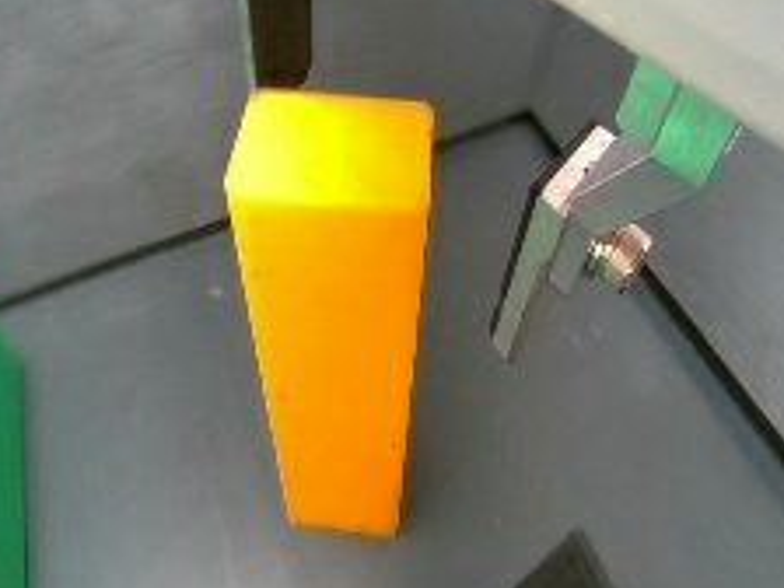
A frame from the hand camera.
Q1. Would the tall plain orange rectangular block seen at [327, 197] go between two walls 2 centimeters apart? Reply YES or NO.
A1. NO

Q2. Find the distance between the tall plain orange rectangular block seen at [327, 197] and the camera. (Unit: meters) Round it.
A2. 0.13 meters

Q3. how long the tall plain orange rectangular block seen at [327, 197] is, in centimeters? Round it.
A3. 15 centimeters

